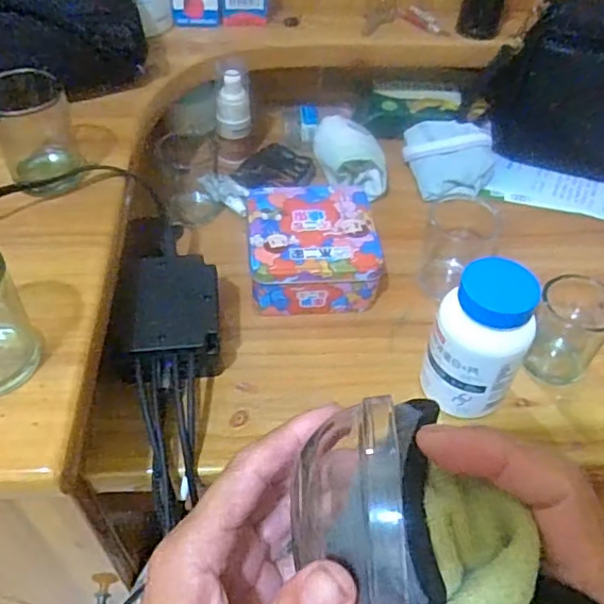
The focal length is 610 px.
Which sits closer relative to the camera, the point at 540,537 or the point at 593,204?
the point at 540,537

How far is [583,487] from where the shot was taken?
0.606 ft

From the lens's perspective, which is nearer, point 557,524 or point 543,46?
point 557,524

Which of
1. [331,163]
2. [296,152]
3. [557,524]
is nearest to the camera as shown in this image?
[557,524]

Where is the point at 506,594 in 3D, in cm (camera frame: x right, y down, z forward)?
(5.8, 8.3, 17.5)

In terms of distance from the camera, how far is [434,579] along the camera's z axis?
19.0cm

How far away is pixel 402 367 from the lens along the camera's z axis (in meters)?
0.45

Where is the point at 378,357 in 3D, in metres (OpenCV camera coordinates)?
(0.058, 0.042, 0.465)

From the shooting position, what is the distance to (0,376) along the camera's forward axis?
1.081ft

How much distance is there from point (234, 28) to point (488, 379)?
0.41 meters

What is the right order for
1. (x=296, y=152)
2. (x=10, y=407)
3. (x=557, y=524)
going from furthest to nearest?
(x=296, y=152) → (x=10, y=407) → (x=557, y=524)

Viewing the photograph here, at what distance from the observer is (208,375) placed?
449mm

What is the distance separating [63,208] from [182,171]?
0.18 meters

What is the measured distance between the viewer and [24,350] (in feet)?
1.10

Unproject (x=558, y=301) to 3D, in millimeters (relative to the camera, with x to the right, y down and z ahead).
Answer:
(211, 0, 505)

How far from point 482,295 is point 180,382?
0.20 m

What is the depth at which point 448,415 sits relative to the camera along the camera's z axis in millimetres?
429

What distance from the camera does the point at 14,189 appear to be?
1.402ft

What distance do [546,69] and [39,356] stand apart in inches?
19.70

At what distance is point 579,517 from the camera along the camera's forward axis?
18.4 centimetres

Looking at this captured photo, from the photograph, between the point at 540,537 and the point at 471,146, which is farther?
the point at 471,146

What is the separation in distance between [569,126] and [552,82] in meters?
0.04

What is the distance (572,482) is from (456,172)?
43.9 cm
